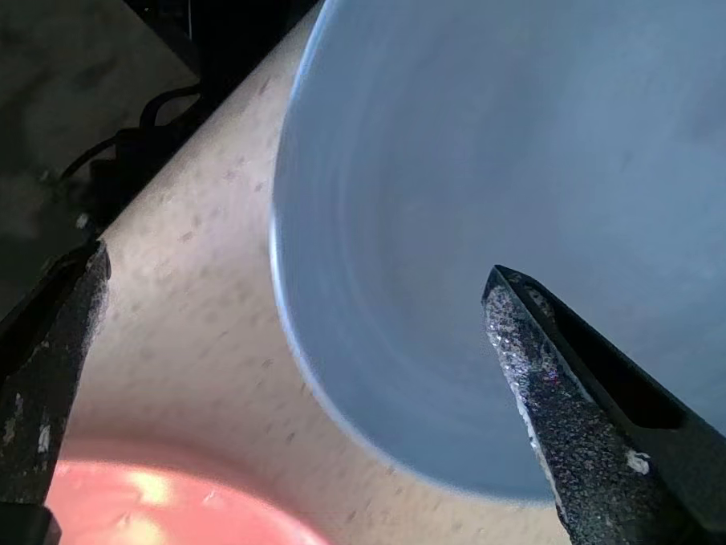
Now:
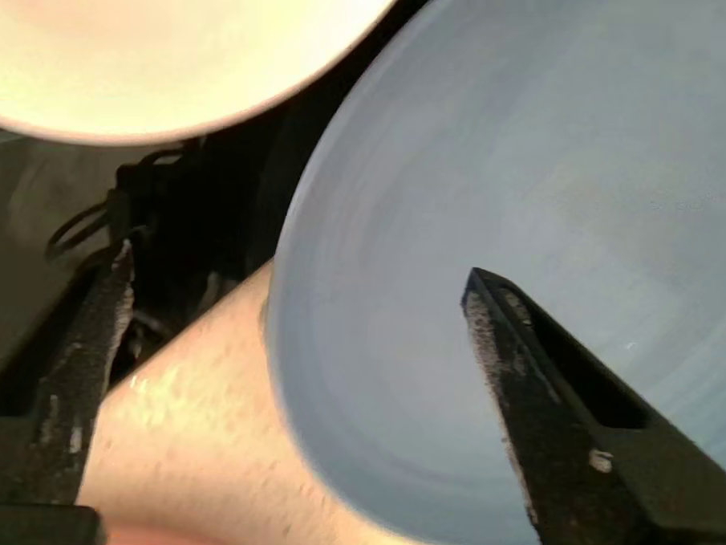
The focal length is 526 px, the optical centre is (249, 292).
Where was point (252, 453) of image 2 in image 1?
[242, 349]
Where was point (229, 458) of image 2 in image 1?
[216, 356]
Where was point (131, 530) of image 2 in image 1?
[112, 443]
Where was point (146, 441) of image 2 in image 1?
[117, 338]
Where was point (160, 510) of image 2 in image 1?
[143, 418]
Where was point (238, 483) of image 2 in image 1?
[229, 385]
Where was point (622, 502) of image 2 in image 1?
on the gripper
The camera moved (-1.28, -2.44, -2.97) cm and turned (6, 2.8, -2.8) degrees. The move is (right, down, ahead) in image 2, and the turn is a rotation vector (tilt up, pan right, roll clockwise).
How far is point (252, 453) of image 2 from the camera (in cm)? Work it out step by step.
In image 1: (242, 349)
Lens distortion: small
With the camera's turn undone = (242, 349) rotated by (-6, -2.8, 2.8) degrees = (212, 405)
Disparity in y = 405 - 453 = -48 px
Pixels from centre = 405 - 292 = 113 px
Depth = (focal length * move down - pixels from centre * move ahead) / disparity = (526 * (-2.44) - 113 * (-2.97)) / (-48) = (-1283.44 - (-335.61)) / (-48) = -947.83 / (-48) = 19.7 cm
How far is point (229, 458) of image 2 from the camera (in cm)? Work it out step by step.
In image 1: (216, 356)
Lens distortion: small
With the camera's turn undone = (216, 356) rotated by (-6, -2.8, 2.8) degrees = (185, 411)
Disparity in y = 411 - 458 = -47 px
Pixels from centre = 411 - 292 = 119 px
Depth = (focal length * move down - pixels from centre * move ahead) / disparity = (526 * (-2.44) - 119 * (-2.97)) / (-47) = (-1283.44 - (-353.43)) / (-47) = -930.01 / (-47) = 19.8 cm
